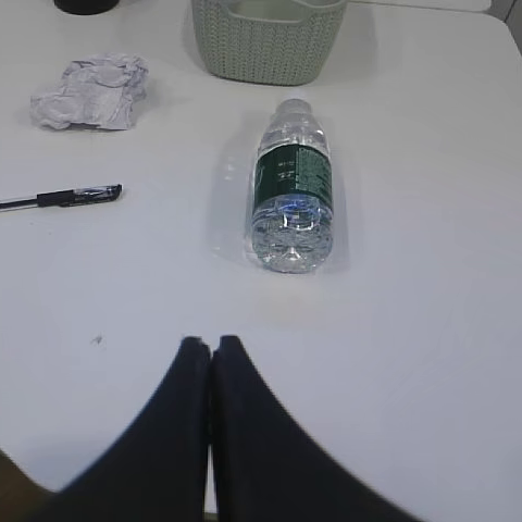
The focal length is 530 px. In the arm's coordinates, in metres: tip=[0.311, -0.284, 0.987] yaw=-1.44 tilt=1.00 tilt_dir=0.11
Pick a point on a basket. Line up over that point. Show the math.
Basket: at (274, 42)
Going straight down, the gripper lands at: (188, 496)
Gap right in the image ≈ 0.079 m
Gap up in the image ≈ 0.387 m
Image right, in the arm's axes = (cos(yaw), sin(yaw)) = (cos(-1.44), sin(-1.44)) = (0.130, -0.991)
Image up, in the arm's axes = (-sin(yaw), cos(yaw)) = (0.991, 0.130)
Move = gap right * image right + gap up * image up = 0.079 * (0.130, -0.991) + 0.387 * (0.991, 0.130) = (0.394, -0.028) m
New position = tip + move = (0.311, -0.284) + (0.394, -0.028) = (0.705, -0.312) m
Length of the move = sqrt(0.394^2 + (-0.028)^2) = 0.395 m
Lined up before the move (within 0.02 m)? 0.395 >= 0.02, so no
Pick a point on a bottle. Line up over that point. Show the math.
Bottle: at (291, 201)
Going straight down, the gripper lands at: (188, 496)
Gap right in the image ≈ 0.070 m
Gap up in the image ≈ 0.182 m
Image right, in the arm's axes = (cos(yaw), sin(yaw)) = (cos(-1.44), sin(-1.44)) = (0.130, -0.991)
Image up, in the arm's axes = (-sin(yaw), cos(yaw)) = (0.991, 0.130)
Move = gap right * image right + gap up * image up = 0.070 * (0.130, -0.991) + 0.182 * (0.991, 0.130) = (0.189, -0.046) m
New position = tip + move = (0.311, -0.284) + (0.189, -0.046) = (0.500, -0.330) m
Length of the move = sqrt(0.189^2 + (-0.046)^2) = 0.195 m
Lined up before the move (within 0.02 m)? 0.195 >= 0.02, so no
